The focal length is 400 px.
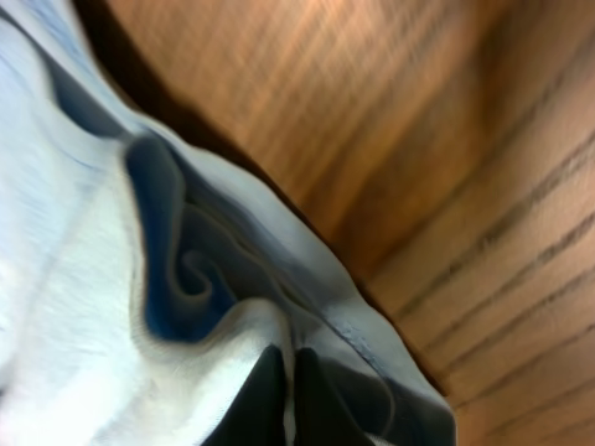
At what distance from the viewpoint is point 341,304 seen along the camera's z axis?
9.6 centimetres

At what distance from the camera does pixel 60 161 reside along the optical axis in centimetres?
9.9

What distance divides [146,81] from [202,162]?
2.0cm

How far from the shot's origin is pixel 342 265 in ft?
0.304

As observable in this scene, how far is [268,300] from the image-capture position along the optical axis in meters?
0.100

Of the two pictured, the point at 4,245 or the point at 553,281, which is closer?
the point at 553,281

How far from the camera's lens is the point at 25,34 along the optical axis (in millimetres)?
84

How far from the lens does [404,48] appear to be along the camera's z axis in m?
0.066

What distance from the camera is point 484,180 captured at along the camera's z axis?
0.074m

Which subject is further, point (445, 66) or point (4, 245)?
point (4, 245)

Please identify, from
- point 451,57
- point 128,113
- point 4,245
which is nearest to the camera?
point 451,57

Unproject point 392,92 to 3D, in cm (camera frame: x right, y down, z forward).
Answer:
(1.6, -2.3, 7.0)

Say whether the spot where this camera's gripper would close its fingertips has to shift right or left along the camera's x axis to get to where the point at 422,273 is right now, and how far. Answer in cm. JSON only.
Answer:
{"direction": "right", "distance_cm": 2.9}

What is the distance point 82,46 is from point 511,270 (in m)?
0.098

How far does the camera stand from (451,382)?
103 mm

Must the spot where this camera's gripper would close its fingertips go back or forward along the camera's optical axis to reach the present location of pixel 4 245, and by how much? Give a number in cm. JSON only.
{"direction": "forward", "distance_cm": 3.0}

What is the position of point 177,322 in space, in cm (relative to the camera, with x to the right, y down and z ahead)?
(-3.3, 2.7, 11.0)

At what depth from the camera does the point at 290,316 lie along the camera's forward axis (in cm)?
10.0

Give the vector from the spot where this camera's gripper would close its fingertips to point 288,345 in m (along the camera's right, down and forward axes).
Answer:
(0.000, -0.005, 0.004)

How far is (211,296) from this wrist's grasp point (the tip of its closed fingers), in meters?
0.027

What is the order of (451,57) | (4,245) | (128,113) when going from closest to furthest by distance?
(451,57) < (128,113) < (4,245)

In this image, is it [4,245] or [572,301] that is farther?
[4,245]

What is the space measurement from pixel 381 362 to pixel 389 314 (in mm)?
14

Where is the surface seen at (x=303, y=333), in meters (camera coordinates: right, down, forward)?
(0.001, 0.028, 0.101)

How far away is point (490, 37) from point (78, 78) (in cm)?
8.1

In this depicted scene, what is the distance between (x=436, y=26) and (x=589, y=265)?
0.053 meters
